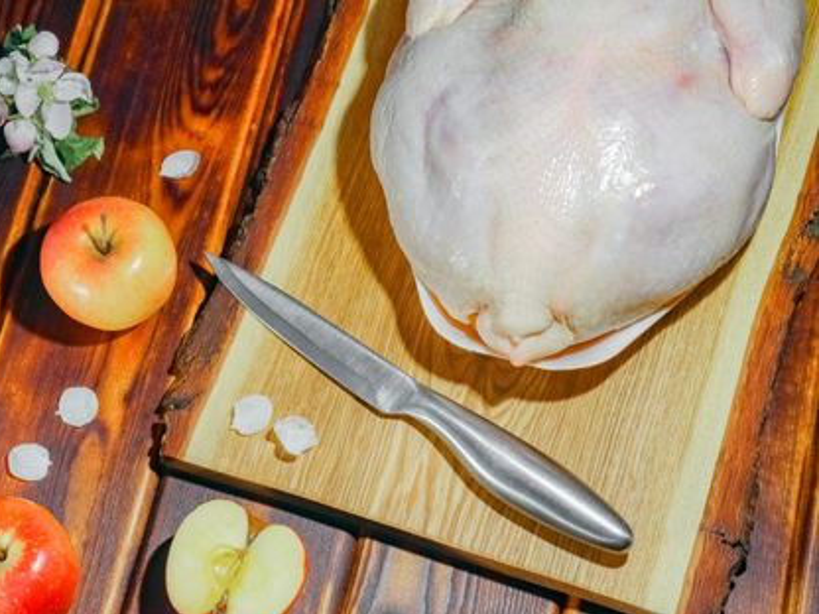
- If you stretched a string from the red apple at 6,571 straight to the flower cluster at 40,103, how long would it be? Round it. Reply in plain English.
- The distance is about 0.25 m.
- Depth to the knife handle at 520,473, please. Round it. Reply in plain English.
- 1.00 m from the camera.
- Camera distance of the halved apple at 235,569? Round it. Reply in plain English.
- 1.03 m, roughly.
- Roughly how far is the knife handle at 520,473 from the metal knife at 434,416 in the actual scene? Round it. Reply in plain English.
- Roughly 0.05 m in a straight line.
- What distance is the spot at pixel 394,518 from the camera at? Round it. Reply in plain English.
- That's 1.03 m.
